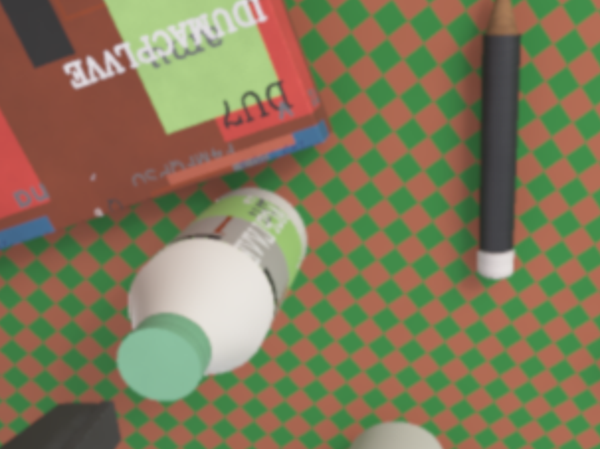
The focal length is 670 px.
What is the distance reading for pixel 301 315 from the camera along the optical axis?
0.390m

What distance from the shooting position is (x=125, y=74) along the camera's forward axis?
33.0cm

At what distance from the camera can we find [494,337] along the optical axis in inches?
14.64

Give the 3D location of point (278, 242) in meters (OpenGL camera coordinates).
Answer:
(-0.009, -0.009, -0.326)

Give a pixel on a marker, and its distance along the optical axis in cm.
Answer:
[500,137], 31.9 cm

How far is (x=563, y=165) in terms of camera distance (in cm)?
33.5

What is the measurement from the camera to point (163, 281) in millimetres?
273

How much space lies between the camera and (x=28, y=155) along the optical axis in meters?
0.351

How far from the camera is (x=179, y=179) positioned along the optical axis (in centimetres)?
34.1

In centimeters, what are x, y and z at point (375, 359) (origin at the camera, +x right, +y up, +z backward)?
(4.5, -8.0, -39.0)

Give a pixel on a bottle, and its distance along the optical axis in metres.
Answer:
(210,293), 0.269 metres

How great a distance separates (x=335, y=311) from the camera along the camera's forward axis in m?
0.385

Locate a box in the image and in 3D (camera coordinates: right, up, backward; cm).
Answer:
[50,91], at (-11.2, 6.0, -33.9)
